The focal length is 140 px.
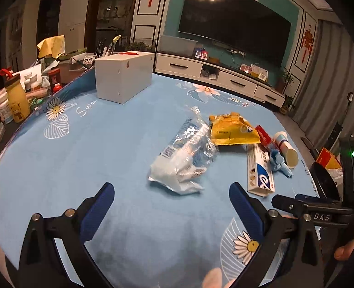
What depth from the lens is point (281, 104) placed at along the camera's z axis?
177.3 centimetres

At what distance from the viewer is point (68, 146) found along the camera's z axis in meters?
0.205

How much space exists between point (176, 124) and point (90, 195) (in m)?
0.226

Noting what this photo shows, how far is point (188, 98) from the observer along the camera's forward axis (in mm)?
435

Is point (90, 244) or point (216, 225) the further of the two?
point (216, 225)

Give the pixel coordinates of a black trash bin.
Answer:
(323, 180)

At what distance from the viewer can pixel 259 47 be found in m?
1.447

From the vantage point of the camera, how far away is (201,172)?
18.8 centimetres

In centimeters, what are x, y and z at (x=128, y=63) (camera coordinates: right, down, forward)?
(-11.4, -19.6, 28.5)

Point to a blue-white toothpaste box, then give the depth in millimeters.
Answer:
(260, 173), 220 millimeters

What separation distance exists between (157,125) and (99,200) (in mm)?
229

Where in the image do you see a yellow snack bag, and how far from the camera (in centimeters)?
(232, 130), 24.8 centimeters

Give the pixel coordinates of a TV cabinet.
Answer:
(218, 77)

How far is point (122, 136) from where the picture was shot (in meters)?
0.253

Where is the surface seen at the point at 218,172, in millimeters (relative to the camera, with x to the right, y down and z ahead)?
(73, 49, 235)

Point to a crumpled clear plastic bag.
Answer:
(183, 157)

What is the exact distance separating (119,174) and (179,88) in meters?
0.394

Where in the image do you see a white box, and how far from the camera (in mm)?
(123, 74), 290 mm

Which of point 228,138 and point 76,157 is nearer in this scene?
point 76,157

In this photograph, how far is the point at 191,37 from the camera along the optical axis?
1.574 meters

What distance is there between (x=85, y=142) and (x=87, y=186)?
94 millimetres

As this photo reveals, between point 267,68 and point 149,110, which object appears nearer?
point 149,110

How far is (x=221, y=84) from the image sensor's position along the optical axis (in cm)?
174.5
